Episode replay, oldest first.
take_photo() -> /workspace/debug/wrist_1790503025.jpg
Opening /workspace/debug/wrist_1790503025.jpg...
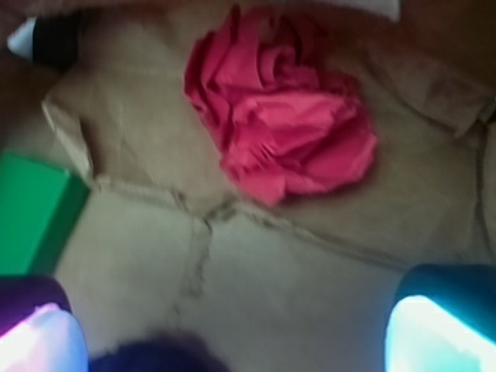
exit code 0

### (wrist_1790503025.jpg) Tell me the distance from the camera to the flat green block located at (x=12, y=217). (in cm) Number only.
13.1

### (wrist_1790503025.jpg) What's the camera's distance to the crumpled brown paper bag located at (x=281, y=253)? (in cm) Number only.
13.6

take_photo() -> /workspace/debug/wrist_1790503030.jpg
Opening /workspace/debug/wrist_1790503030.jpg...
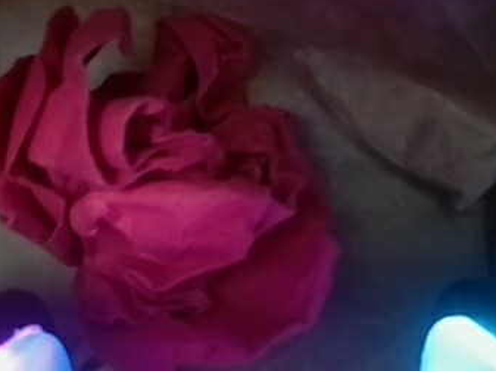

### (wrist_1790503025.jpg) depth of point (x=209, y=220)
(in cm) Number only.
14.0

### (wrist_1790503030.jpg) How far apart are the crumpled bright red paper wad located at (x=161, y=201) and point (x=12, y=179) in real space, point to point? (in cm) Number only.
2.4

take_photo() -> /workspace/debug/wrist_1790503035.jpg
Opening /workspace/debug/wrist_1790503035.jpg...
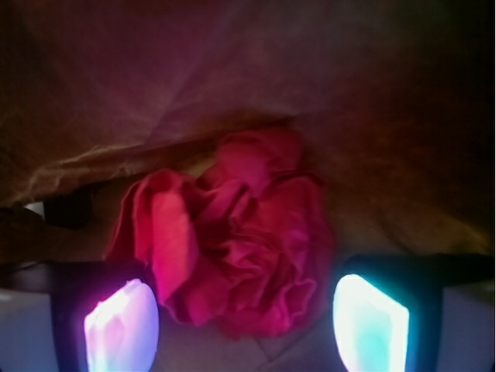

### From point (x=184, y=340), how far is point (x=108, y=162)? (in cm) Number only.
6.1

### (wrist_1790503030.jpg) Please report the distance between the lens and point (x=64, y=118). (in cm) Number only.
6.3

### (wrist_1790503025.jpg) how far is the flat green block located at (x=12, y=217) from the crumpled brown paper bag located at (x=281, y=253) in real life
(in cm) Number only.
8.9

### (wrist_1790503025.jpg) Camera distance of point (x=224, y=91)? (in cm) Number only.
11.8

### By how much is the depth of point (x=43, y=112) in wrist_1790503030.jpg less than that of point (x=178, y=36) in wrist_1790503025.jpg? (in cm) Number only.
8.5

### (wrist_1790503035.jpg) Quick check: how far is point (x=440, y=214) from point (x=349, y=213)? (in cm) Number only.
2.7

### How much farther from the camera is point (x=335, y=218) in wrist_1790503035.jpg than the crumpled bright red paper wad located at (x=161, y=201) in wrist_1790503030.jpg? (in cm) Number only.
2.2

